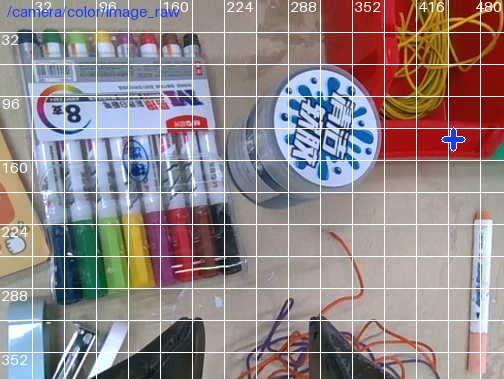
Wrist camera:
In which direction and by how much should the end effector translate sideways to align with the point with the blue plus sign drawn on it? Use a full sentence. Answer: To be in line with the point with the blue plus sign drawn on it, the fingertips should slide 12.2 cm to the right.
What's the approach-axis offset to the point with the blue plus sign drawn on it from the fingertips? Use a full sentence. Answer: Along where the gripper points, the separation between its tips and the point with the blue plus sign drawn on it is 16.7 cm.
